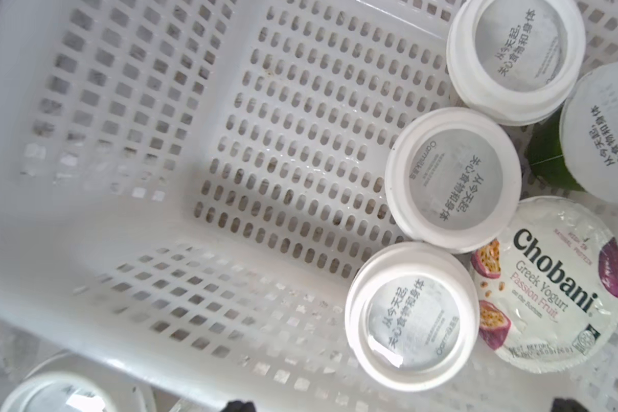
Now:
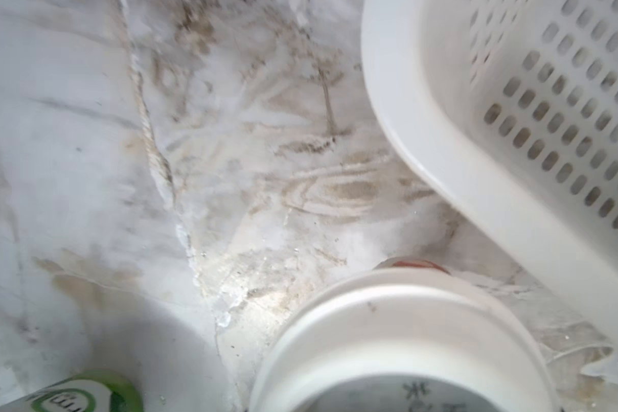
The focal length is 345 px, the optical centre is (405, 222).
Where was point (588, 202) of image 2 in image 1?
[282, 251]
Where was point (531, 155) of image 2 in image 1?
[233, 228]
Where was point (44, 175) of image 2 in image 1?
out of view
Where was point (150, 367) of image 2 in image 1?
out of view
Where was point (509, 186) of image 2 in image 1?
[43, 307]
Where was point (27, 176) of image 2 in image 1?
out of view
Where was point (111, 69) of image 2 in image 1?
out of view
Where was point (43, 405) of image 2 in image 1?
out of view
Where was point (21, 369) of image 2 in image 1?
out of view
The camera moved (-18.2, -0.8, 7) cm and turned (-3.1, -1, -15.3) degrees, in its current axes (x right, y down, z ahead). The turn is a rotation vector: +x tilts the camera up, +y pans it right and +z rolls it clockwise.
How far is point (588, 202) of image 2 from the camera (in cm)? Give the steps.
Match in image 1: (282, 251)
Lens distortion: small
With the camera's turn undone = (282, 251) rotated by (3.1, 1, 15.3) degrees = (288, 200)
Parallax in x = 288 − 588 = -300 px
Pixels from centre = 288 − 405 = -117 px
Depth = (focal length × move right − pixels from centre × move ahead) ÷ parallax = (345 × (-18.2) − (-117) × 7) ÷ (-300) = (-6279 − (-819)) ÷ (-300) = -5460 ÷ (-300) = 18.2 cm
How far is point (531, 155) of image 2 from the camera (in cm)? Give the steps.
Match in image 1: (233, 228)
Lens distortion: small
With the camera's turn undone = (233, 228) rotated by (3.1, 1, 15.3) degrees = (247, 165)
Parallax in x = 247 − 531 = -284 px
Pixels from centre = 247 − 405 = -158 px
Depth = (focal length × move right − pixels from centre × move ahead) ÷ parallax = (345 × (-18.2) − (-158) × 7) ÷ (-284) = (-6279 − (-1106)) ÷ (-284) = -5173 ÷ (-284) = 18.2 cm
